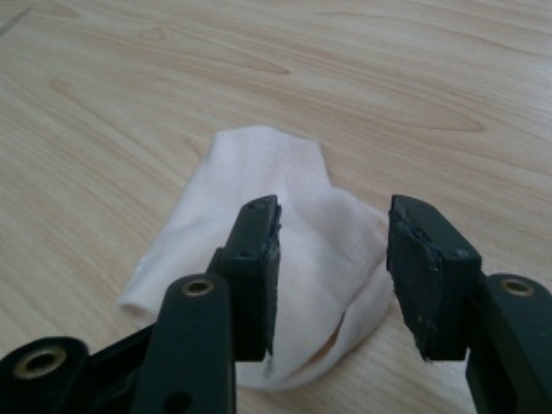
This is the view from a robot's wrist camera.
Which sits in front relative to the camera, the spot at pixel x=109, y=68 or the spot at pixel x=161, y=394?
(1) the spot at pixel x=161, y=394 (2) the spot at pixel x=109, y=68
1
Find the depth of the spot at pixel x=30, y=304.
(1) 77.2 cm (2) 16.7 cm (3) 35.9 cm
2
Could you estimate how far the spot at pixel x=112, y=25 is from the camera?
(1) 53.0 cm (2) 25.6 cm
2
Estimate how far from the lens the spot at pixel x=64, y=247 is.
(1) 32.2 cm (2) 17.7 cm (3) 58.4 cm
2
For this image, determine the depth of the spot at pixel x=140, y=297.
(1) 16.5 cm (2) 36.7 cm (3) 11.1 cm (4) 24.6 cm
3
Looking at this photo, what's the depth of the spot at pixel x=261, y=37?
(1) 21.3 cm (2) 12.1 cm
1
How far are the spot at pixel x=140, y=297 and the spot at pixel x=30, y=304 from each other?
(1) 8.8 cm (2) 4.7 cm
1
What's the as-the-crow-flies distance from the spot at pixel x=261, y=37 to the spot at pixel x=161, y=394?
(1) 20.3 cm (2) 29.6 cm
1
